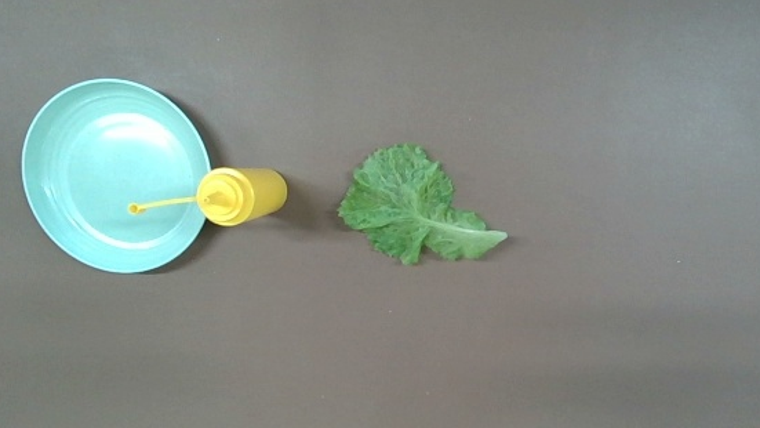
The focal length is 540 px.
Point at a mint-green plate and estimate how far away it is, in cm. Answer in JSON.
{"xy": [109, 145], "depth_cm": 56.5}
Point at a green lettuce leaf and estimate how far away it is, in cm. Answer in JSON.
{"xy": [397, 198], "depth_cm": 56.1}
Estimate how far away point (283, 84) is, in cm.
55.8
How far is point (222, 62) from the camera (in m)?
0.55
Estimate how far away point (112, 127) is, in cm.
56.1
